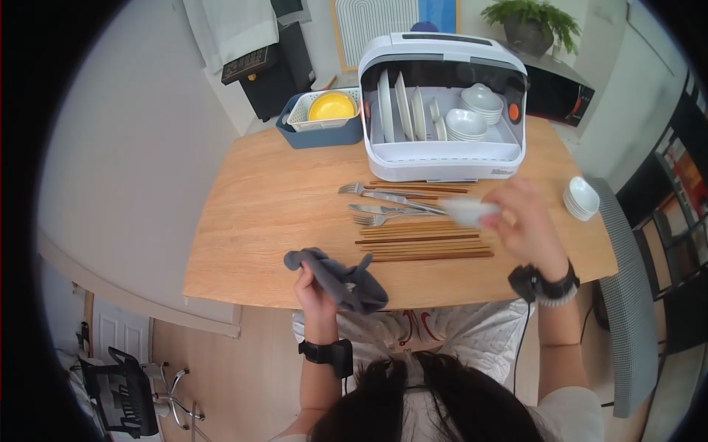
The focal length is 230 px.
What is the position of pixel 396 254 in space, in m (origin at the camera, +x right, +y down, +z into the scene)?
(0.021, 0.034, 0.427)

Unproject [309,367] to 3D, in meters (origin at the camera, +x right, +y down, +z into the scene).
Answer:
(-0.131, 0.228, 0.332)

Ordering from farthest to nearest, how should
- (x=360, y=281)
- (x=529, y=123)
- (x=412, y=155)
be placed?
(x=529, y=123)
(x=412, y=155)
(x=360, y=281)

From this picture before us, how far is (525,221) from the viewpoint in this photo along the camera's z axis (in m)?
0.211

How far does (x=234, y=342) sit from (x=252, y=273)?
1.186m

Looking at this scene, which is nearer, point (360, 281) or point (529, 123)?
point (360, 281)

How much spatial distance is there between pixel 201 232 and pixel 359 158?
0.509 m

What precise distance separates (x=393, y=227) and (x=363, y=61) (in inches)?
13.43

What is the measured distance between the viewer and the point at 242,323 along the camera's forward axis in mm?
1190

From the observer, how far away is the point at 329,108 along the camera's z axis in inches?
21.96

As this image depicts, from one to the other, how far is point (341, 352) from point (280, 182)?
44.9 cm

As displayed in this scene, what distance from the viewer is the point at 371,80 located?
43.3cm

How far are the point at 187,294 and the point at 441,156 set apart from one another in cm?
78.1

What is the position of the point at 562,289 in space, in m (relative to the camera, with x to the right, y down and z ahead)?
(0.226, 0.068, 0.218)

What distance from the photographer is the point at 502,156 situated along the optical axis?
0.480 m

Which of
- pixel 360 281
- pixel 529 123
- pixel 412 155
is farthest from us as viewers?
pixel 529 123

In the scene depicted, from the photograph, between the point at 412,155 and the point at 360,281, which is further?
the point at 412,155

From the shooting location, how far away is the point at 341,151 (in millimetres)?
580

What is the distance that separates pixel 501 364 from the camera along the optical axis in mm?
465

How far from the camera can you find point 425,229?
1.469 feet

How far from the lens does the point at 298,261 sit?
1.087 ft

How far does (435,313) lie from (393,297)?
533mm
